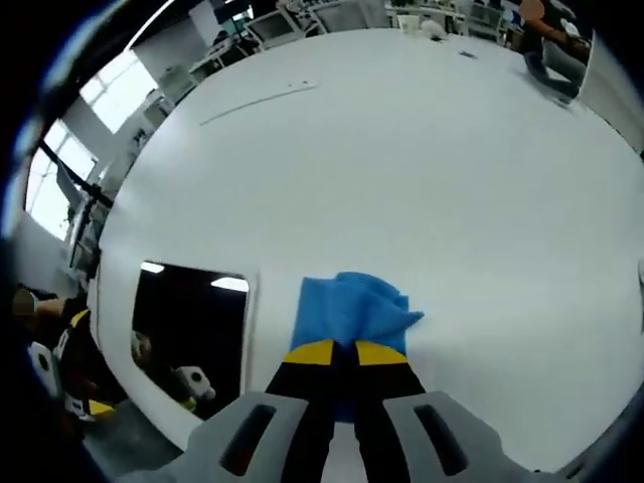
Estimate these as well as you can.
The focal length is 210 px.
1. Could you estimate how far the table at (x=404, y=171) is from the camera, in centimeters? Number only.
18.3
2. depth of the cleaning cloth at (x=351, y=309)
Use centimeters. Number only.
11.3
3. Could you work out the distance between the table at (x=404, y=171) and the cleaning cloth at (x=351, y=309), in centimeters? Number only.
13.8
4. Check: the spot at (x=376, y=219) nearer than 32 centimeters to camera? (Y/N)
Y
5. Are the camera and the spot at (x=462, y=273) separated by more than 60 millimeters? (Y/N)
Y
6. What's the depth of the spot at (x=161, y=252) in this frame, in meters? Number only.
0.222
